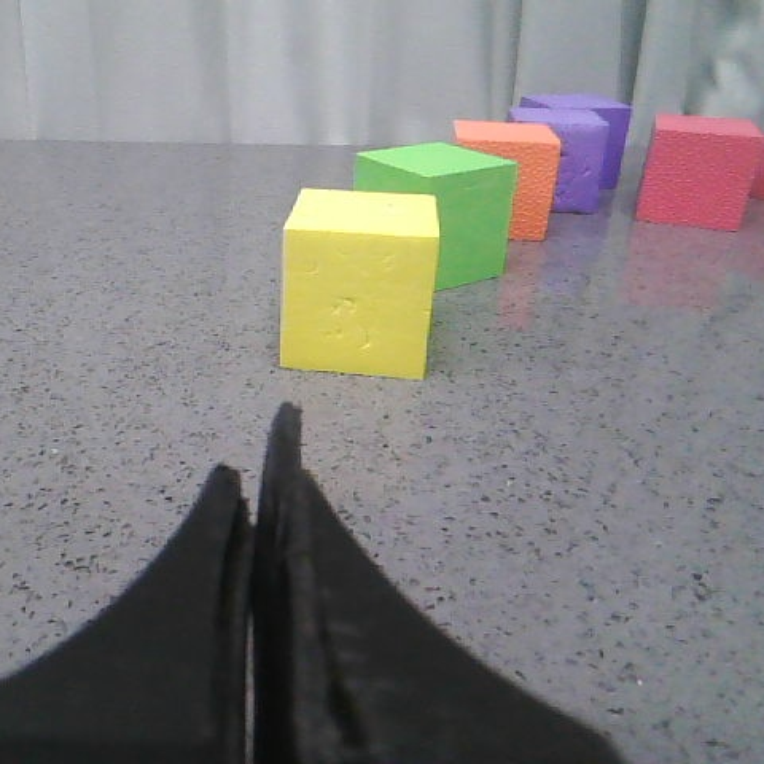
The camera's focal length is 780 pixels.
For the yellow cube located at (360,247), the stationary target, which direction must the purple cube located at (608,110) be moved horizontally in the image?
left
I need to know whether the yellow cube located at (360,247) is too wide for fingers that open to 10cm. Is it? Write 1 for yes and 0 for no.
0
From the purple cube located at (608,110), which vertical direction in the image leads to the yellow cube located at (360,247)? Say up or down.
down
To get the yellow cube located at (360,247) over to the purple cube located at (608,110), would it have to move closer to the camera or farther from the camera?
farther
